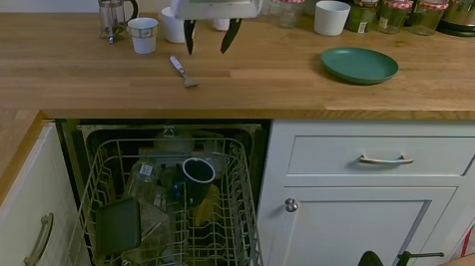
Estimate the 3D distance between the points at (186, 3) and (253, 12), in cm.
16.2
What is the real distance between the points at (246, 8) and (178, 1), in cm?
15.9
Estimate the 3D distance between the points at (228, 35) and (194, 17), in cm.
10.9
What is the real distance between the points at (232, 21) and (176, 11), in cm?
14.0
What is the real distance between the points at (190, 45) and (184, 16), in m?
0.08
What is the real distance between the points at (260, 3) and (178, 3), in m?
0.19
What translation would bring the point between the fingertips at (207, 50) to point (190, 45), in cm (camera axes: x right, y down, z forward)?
-4.1, -0.2, -3.9
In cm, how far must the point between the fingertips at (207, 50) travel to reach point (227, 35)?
5.8
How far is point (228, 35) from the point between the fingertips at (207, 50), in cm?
6.1
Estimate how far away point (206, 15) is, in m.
0.84
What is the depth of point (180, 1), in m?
0.80
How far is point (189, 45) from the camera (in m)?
0.90
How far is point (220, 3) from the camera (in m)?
0.83
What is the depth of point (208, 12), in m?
0.84
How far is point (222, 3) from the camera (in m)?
0.83
